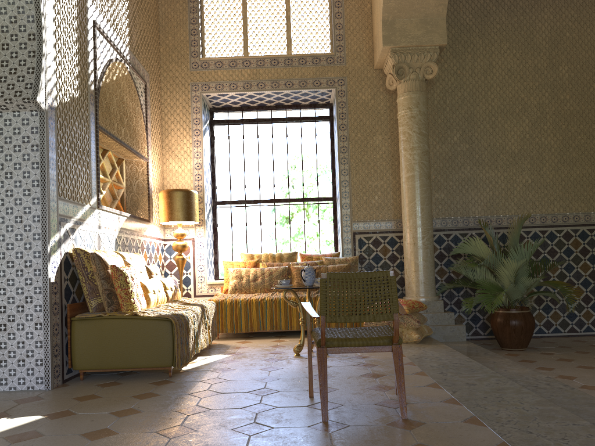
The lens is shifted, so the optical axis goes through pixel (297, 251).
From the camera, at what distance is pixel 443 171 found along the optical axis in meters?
10.7

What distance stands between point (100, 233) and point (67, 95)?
1.90 meters

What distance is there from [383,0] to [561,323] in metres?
7.30

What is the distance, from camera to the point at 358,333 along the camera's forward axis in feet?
15.2

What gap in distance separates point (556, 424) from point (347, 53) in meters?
8.85

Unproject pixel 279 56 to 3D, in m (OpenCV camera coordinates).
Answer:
(-0.38, -4.10, 10.77)

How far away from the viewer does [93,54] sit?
7.23m

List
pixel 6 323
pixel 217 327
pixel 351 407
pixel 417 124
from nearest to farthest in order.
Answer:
1. pixel 351 407
2. pixel 6 323
3. pixel 217 327
4. pixel 417 124

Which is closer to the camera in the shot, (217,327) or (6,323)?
(6,323)

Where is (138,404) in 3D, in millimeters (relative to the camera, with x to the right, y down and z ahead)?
(-1521, 1458, 4907)

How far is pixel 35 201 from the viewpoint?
5709 millimetres

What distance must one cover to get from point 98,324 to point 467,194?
7.76 m

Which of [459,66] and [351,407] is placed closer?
[351,407]

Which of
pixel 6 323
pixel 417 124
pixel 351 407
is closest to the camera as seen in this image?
pixel 351 407

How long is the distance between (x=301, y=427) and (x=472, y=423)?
4.35 feet

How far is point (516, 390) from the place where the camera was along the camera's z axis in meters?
4.96

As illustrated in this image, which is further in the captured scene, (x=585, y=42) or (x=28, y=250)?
(x=585, y=42)

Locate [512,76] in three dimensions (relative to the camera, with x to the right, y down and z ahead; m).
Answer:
(4.50, -3.67, 10.75)

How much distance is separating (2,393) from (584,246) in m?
10.6

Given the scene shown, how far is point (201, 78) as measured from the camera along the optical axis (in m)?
10.8

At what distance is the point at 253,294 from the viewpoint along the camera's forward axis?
9783 mm

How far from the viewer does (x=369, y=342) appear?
14.3ft

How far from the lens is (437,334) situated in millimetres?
9319
